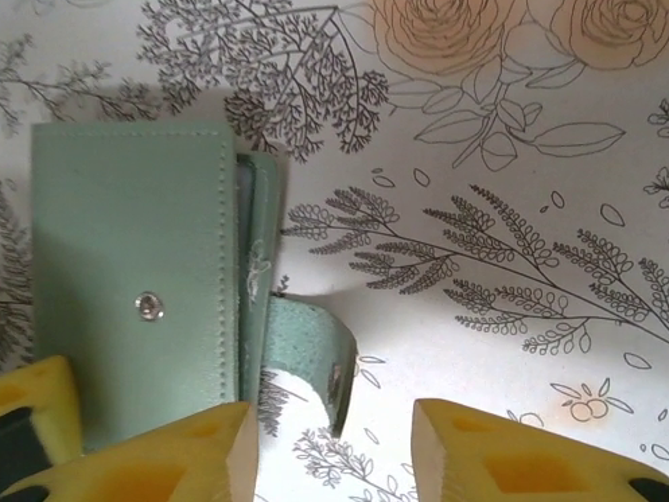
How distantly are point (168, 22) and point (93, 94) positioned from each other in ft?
0.114

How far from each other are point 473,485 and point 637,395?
91 mm

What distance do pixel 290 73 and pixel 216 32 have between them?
0.027 meters

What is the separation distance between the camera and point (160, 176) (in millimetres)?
148

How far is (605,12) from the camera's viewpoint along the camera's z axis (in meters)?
0.124

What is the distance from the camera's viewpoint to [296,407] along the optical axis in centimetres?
15.9

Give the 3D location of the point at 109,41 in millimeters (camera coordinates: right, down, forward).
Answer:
(-71, -66, 161)

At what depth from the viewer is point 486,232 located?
0.452 feet

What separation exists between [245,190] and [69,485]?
0.320 ft

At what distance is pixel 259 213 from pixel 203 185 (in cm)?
1.7

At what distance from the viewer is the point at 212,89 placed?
15.4 cm

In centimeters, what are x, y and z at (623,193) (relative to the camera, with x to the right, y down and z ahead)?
(7.1, -1.4, 12.8)

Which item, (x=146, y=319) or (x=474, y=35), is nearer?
(x=474, y=35)

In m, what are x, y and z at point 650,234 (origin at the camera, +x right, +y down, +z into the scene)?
(0.077, -0.004, 0.127)

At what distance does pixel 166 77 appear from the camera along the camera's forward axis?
157 millimetres

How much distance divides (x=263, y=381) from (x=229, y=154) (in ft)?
0.225

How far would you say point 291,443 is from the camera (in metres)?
0.161

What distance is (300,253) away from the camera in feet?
0.500

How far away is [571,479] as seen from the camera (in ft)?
0.224

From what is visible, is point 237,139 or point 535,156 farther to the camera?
point 237,139
